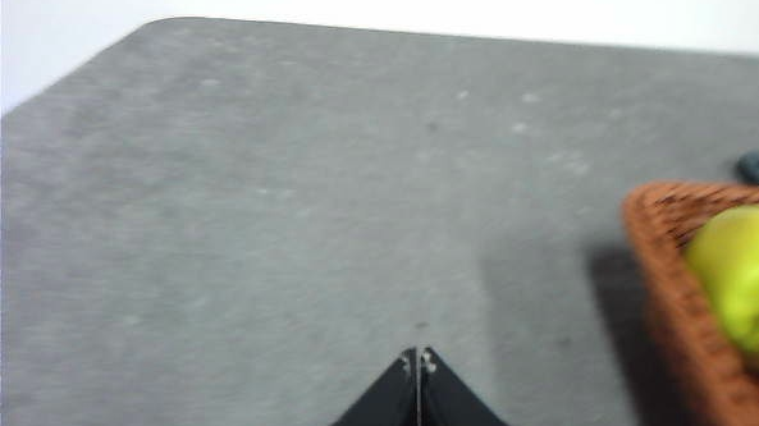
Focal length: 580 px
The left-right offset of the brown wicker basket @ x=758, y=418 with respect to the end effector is 10.6 centimeters to the right.
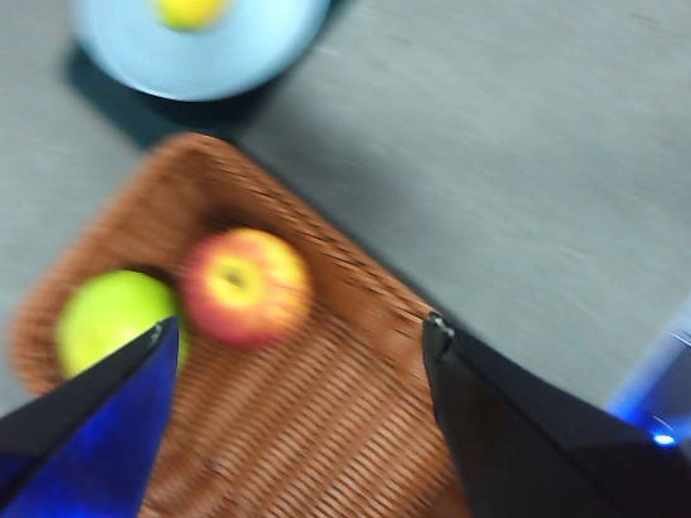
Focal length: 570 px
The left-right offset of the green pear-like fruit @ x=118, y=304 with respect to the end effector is 11.1 centimeters to the left.
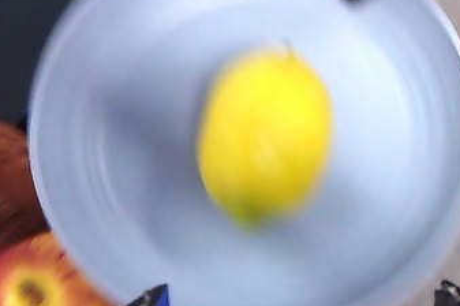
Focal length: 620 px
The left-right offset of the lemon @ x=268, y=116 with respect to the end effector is 1.4 centimeters to the left.
